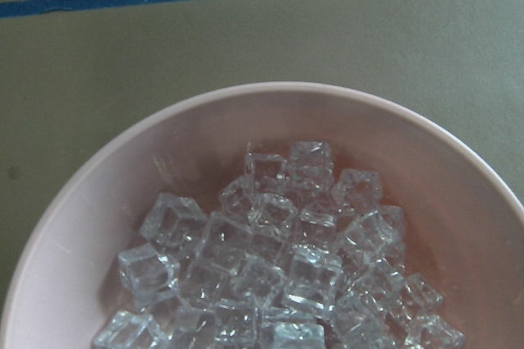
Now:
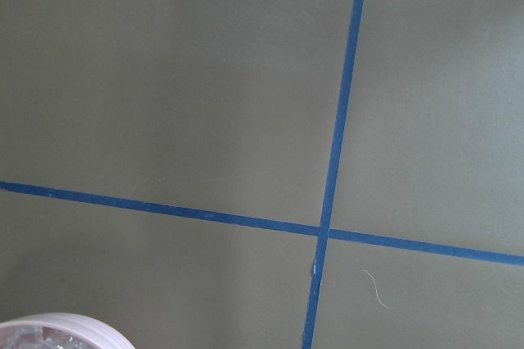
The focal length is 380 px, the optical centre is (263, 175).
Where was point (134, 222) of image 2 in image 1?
[296, 10]
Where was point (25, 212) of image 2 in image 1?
[112, 35]
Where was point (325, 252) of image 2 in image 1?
out of view
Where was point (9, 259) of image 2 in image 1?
[101, 118]
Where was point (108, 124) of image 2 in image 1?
out of view
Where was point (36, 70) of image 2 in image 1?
out of view
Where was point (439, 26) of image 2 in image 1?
out of view
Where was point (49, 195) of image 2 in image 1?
out of view
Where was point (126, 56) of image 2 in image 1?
out of view
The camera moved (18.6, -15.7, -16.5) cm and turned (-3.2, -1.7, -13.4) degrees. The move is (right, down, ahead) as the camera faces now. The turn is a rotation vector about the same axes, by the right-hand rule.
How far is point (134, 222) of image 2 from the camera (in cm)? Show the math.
In image 1: (296, 10)
Lens distortion: small
With the camera's turn undone = (296, 10) rotated by (3.2, 1.7, 13.4) degrees = (349, -3)
Parallax in y = -3 - 222 = -225 px
Pixels from centre = -3 - 175 = -178 px
Depth = (focal length * move down - pixels from centre * move ahead) / parallax = (380 * (-15.7) - (-178) * (-16.5)) / (-225) = (-5966 - 2937) / (-225) = -8903 / (-225) = 39.6 cm
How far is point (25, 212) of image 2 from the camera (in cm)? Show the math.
In image 1: (112, 35)
Lens distortion: small
With the camera's turn undone = (112, 35) rotated by (3.2, 1.7, 13.4) degrees = (161, -19)
Parallax in y = -19 - 212 = -231 px
Pixels from centre = -19 - 175 = -194 px
Depth = (focal length * move down - pixels from centre * move ahead) / parallax = (380 * (-15.7) - (-194) * (-16.5)) / (-231) = (-5966 - 3201) / (-231) = -9167 / (-231) = 39.7 cm
